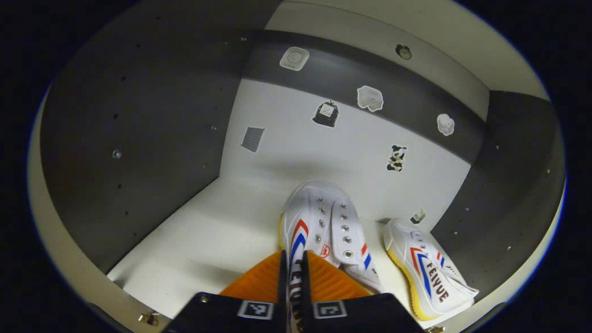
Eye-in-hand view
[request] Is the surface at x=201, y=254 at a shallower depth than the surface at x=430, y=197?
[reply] Yes
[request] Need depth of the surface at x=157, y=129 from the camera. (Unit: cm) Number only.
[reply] 12.7
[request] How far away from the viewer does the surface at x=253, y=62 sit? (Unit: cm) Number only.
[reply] 24.8
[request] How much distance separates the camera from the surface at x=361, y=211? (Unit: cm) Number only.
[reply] 32.7
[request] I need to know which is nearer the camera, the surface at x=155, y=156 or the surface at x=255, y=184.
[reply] surface at x=155, y=156
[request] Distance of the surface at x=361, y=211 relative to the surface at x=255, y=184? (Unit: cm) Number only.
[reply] 21.2
